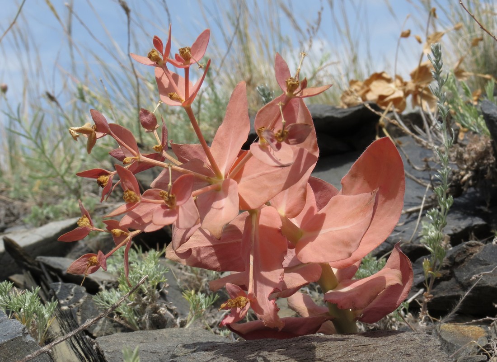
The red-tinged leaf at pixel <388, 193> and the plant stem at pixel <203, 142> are 8.1 centimeters apart.
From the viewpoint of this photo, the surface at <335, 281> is 29.5 centimeters away.
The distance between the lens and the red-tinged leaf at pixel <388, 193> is 28.8 centimeters.
